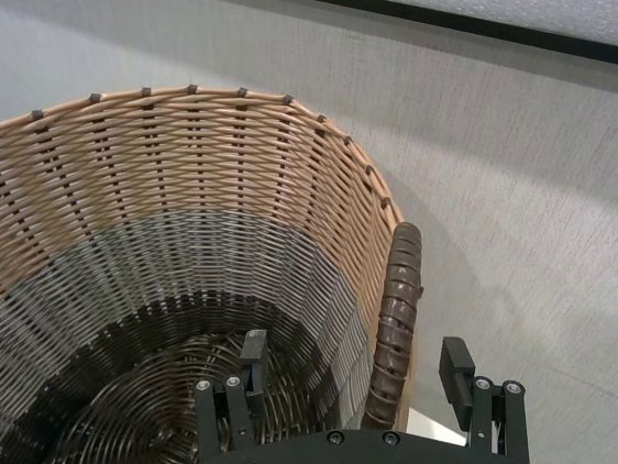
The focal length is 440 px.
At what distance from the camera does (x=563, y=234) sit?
407mm

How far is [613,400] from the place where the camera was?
1.577ft

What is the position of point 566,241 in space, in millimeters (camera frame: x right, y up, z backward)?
(250, -9, -408)

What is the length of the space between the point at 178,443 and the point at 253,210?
258 millimetres

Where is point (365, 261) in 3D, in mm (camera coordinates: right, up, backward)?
(46, -23, -350)

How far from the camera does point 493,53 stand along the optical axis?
354 millimetres

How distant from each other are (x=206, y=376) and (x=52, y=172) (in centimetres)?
27.0

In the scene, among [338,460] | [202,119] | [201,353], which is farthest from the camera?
[201,353]

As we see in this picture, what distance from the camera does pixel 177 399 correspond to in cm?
48.2

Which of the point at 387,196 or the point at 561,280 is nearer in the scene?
the point at 387,196

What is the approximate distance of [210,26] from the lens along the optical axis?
0.515m

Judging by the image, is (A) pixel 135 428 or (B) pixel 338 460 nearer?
(B) pixel 338 460

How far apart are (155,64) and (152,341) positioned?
0.375 metres

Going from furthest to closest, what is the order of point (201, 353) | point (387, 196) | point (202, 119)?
point (201, 353) > point (202, 119) > point (387, 196)

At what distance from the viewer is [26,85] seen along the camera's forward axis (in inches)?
33.93

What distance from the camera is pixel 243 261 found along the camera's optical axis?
48.3cm

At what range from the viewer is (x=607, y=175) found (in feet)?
1.163

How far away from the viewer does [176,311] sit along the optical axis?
1.670ft

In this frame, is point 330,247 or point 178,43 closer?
point 330,247

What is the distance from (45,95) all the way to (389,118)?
0.721 meters

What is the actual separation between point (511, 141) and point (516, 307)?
0.203m

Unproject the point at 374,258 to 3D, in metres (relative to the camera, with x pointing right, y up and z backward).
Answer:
(0.049, -0.020, -0.326)

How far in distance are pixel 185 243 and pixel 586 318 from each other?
430 millimetres
